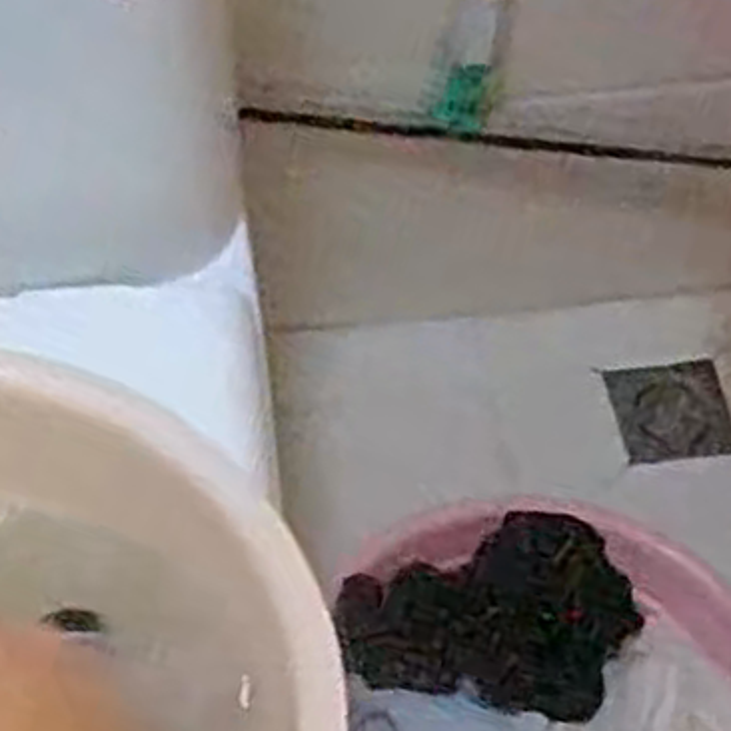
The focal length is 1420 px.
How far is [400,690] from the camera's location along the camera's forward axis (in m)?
1.101

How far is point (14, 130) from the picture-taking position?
2.905 feet

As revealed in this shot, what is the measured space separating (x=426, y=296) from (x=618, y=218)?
184mm

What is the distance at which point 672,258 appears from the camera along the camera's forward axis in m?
1.357

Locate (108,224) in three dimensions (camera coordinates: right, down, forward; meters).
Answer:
(-0.169, -0.093, 0.940)

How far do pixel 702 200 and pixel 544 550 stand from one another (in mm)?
404

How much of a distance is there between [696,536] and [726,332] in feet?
0.617

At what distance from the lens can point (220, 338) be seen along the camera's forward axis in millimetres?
848

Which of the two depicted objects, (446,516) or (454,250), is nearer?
(446,516)

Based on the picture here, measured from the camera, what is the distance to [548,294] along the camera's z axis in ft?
4.526

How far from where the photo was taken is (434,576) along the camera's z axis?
111.5 cm

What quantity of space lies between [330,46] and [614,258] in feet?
1.330

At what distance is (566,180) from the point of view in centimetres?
136.0

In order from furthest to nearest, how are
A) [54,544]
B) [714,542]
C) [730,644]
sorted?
[714,542], [730,644], [54,544]

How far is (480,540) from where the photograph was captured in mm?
1115

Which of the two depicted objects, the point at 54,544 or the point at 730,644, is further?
the point at 730,644

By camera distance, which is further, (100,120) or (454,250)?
(454,250)

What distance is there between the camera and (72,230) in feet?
3.054

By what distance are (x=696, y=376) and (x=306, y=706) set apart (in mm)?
886

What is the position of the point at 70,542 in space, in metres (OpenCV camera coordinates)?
(-0.141, 0.084, 0.666)

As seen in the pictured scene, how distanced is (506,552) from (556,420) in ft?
0.997

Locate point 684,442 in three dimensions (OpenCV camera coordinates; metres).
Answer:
(0.293, 0.074, 1.368)

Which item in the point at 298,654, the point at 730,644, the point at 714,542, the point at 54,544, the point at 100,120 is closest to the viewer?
the point at 298,654
